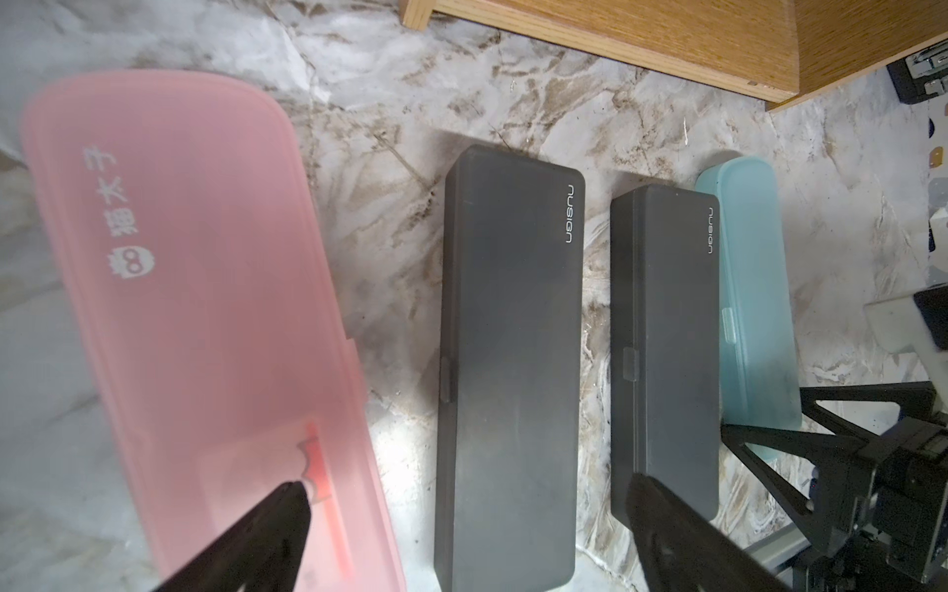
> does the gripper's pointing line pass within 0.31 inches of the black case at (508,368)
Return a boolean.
False
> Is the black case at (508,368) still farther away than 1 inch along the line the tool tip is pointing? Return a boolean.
True
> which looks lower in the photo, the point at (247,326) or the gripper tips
The gripper tips
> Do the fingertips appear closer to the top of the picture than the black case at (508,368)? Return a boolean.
False
